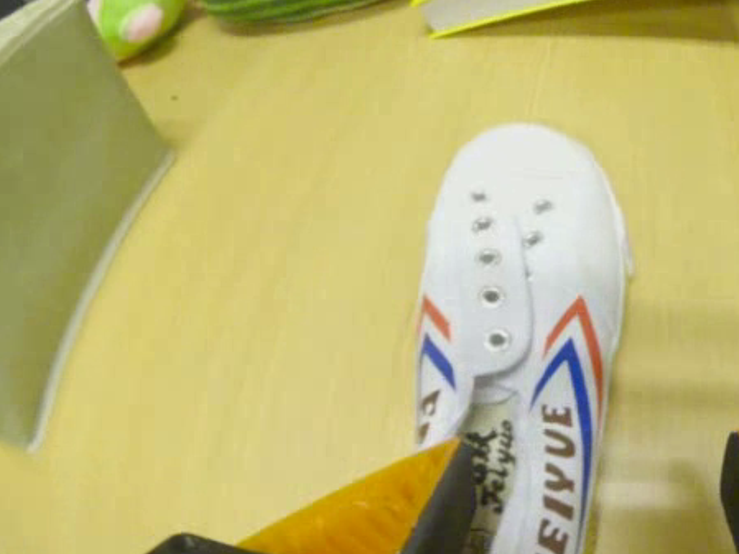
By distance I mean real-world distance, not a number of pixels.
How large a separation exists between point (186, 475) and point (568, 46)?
1.288ft

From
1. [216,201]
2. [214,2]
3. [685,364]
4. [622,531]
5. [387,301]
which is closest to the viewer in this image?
[622,531]

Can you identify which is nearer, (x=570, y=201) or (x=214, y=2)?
(x=570, y=201)

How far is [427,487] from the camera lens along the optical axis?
129 mm

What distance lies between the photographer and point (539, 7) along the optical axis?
32.3 cm

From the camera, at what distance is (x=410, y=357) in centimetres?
23.7

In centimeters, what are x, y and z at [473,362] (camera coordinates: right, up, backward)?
(3.4, -3.3, -17.5)

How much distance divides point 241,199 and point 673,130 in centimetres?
27.0

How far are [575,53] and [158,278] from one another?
0.329 metres

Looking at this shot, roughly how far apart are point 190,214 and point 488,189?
212 millimetres

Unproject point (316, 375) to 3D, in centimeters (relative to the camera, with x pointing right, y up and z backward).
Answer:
(-2.7, -5.1, -24.4)

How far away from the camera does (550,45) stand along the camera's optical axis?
1.108ft

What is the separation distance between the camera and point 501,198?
209 millimetres

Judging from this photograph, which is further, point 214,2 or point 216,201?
point 214,2

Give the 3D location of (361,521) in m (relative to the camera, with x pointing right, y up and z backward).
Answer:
(-0.008, -0.065, -0.113)

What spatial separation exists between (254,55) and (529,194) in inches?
14.59

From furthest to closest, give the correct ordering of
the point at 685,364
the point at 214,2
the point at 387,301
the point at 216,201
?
the point at 214,2
the point at 216,201
the point at 387,301
the point at 685,364

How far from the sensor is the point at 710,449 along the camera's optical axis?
6.52 inches

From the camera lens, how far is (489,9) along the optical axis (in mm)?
344

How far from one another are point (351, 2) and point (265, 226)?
28.1cm

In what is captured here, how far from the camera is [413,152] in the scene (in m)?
0.312

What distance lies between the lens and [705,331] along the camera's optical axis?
0.191m

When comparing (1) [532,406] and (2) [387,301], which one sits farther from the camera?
(2) [387,301]
